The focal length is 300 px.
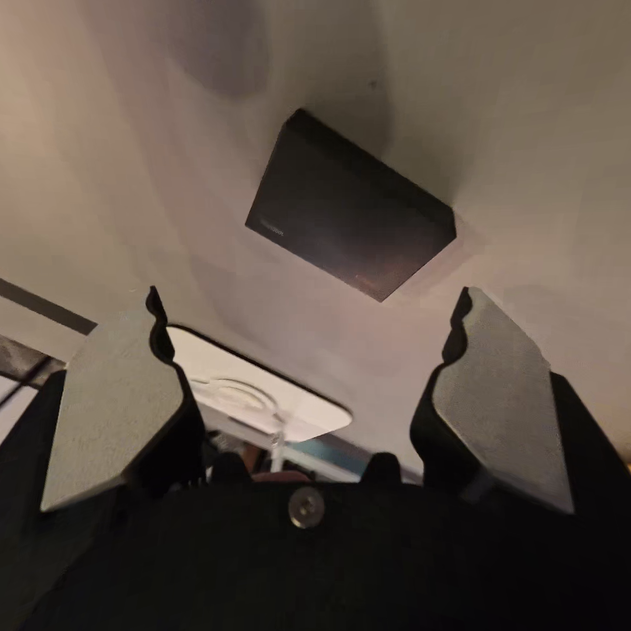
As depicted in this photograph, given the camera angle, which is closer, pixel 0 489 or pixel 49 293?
pixel 0 489

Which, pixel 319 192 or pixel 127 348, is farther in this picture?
pixel 319 192

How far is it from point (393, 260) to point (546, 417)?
8.5 cm

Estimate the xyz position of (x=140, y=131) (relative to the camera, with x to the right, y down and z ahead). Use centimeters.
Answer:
(-8.9, -9.5, 14.5)

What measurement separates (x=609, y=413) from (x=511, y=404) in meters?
0.23

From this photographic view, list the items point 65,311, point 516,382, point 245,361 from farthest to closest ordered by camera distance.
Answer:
point 65,311 → point 245,361 → point 516,382

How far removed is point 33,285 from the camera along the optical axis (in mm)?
288

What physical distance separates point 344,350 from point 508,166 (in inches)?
6.44

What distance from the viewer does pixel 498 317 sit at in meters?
0.10

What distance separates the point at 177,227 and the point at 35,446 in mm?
155

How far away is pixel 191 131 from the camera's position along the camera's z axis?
139 millimetres

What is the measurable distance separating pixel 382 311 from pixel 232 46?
15.7cm

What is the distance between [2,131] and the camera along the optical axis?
6.42 inches

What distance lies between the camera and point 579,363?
7.63 inches

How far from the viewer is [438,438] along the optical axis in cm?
6.7

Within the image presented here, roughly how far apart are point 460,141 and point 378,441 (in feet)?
1.11

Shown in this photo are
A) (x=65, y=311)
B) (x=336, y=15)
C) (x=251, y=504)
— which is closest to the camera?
(x=251, y=504)

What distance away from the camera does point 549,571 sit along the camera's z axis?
47 mm

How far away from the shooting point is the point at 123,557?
0.04m

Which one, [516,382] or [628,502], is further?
[516,382]

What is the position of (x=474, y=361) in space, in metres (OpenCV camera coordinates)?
(0.043, 0.012, 0.083)

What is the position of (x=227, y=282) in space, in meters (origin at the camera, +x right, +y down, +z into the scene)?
(-0.064, -0.025, 0.216)

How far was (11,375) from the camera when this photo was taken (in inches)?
135.80
